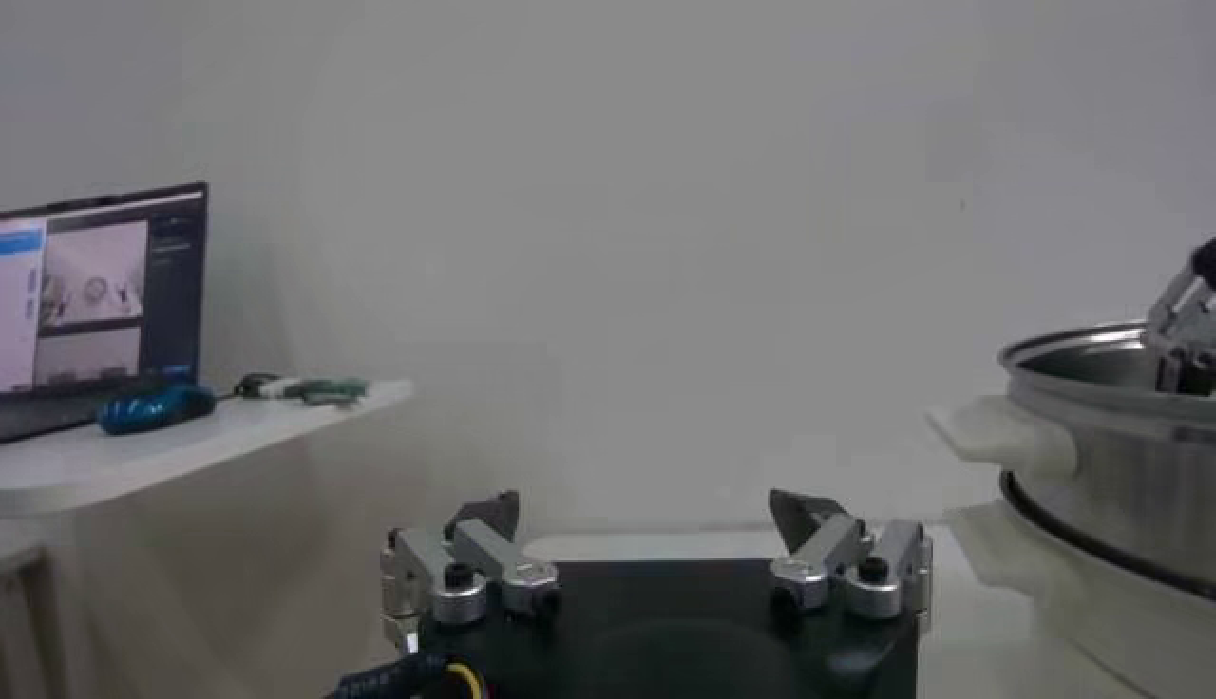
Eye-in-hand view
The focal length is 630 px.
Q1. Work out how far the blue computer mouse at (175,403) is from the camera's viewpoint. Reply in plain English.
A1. Approximately 0.492 meters.

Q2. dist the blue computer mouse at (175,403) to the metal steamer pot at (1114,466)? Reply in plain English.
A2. ~0.601 meters

